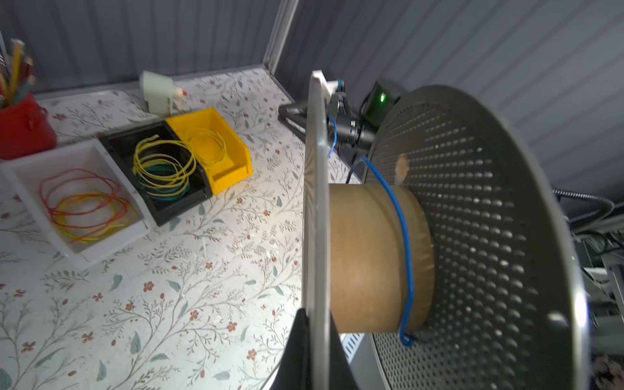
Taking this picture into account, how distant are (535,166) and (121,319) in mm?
533

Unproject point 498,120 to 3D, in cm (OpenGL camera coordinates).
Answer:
(6.9, 2.6, -8.2)

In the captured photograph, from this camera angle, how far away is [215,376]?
38.9 centimetres

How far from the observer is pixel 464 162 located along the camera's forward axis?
3.78 inches

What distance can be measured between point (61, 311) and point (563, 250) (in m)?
0.562

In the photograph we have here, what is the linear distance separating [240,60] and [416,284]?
92.6 centimetres

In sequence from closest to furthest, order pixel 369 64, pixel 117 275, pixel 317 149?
1. pixel 317 149
2. pixel 117 275
3. pixel 369 64

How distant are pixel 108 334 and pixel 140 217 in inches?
7.28

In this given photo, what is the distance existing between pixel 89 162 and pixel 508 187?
0.590m

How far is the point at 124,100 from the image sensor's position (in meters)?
0.543

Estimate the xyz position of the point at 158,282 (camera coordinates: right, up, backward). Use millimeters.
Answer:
(-290, -153, -412)

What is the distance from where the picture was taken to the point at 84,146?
1.283ft

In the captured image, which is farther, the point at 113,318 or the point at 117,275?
the point at 117,275

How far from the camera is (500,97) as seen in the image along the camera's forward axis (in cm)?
53.4

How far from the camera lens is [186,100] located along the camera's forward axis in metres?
0.627

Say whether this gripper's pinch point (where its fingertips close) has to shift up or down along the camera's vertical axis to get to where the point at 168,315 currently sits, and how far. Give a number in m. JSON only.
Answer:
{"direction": "down", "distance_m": 0.152}

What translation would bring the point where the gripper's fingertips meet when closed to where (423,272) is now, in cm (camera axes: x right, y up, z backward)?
(5.5, 1.6, -1.2)

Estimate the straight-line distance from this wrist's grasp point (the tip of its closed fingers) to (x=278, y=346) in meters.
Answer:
0.440

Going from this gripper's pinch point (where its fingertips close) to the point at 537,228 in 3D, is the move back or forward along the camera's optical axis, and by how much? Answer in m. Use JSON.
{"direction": "back", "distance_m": 0.028}

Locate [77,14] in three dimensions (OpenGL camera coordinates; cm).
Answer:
(-46.6, 33.6, -43.5)

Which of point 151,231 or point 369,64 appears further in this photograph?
point 369,64

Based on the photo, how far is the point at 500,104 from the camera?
540mm

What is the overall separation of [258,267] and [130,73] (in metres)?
0.590

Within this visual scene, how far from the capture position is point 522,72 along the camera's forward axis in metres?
0.493

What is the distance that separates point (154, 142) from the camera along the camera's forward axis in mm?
450

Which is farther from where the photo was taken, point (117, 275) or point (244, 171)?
point (244, 171)

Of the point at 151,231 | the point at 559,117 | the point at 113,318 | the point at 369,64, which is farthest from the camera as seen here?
the point at 369,64
